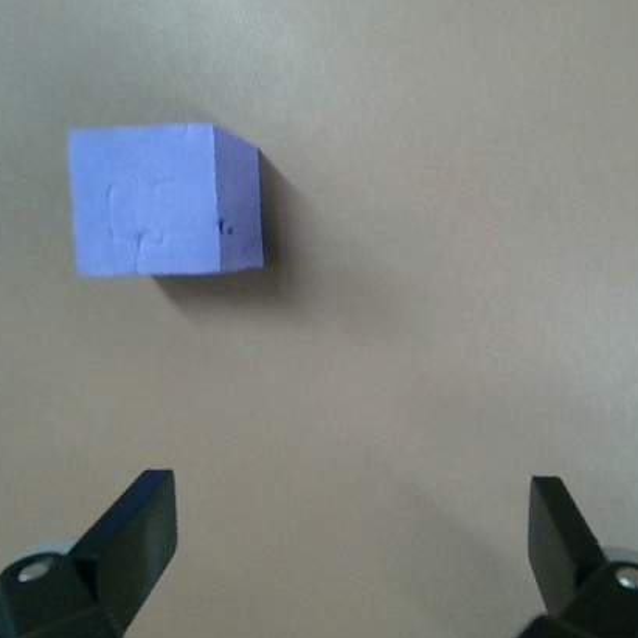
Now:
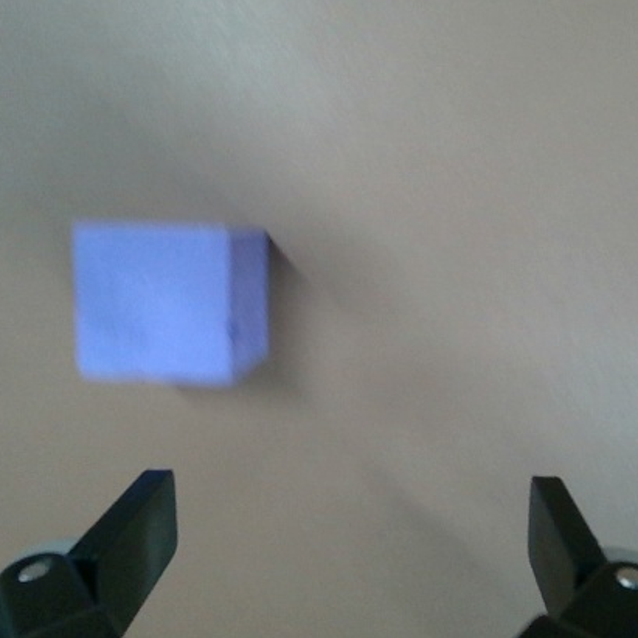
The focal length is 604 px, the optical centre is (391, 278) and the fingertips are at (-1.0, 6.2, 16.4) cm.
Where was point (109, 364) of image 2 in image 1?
[105, 264]
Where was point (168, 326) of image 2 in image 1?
[161, 225]
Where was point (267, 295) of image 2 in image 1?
[260, 205]
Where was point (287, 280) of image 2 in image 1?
[279, 192]
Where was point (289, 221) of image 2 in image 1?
[278, 133]
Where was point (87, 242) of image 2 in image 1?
[81, 145]
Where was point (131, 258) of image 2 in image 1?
[123, 158]
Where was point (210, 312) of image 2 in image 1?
[201, 208]
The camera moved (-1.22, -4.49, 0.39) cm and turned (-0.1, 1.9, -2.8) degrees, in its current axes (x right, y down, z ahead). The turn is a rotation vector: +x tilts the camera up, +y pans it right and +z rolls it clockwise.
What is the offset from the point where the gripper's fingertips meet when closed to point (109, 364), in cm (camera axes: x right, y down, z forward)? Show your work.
Match in image 1: (105, 264)
Lens distortion: small
With the camera's turn undone = (105, 264) rotated by (0.1, -1.9, 2.8) degrees = (81, 248)
Parallax in y = 248 − 364 = -116 px
Pixels from centre = 248 − 278 = -30 px
Depth = (focal length × move down − pixels from centre × move ahead) ÷ parallax = (604 × (-4.49) − (-30) × 0.39) ÷ (-116) = (-2711.96 − (-11.7)) ÷ (-116) = -2700.26 ÷ (-116) = 23.3 cm
Right of the camera = (x − centre x) × depth ÷ focal length = (109 − 391) × 23.3 ÷ 604 = -10.9 cm
Down from the camera = (y − centre y) × depth ÷ focal length = (364 − 278) × 23.3 ÷ 604 = 3.3 cm
From the fingertips = (right, down, depth) − fingertips = (-10.9, 3.3, 23.3) − (-1.0, 6.2, 16.4) = (-9.9, -2.9, 6.9) cm
Between the fingers? no
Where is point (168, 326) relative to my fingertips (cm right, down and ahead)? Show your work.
Match in image 1: (161, 225)
Lens distortion: small
With the camera's turn undone = (161, 225) rotated by (0.1, -1.9, 2.8) degrees = (141, 211)
Parallax in y = 211 − 326 = -115 px
Pixels from centre = 211 − 278 = -67 px
Depth = (focal length × move down − pixels from centre × move ahead) ÷ parallax = (604 × (-4.49) − (-67) × 0.39) ÷ (-115) = (-2711.96 − (-26.13)) ÷ (-115) = -2685.83 ÷ (-115) = 23.4 cm
Right of the camera = (x − centre x) × depth ÷ focal length = (168 − 391) × 23.4 ÷ 604 = -8.6 cm
Down from the camera = (y − centre y) × depth ÷ focal length = (326 − 278) × 23.4 ÷ 604 = 1.9 cm
From the fingertips = (right, down, depth) − fingertips = (-8.6, 1.9, 23.4) − (-1.0, 6.2, 16.4) = (-7.6, -4.3, 7.0) cm
Between the fingers? no
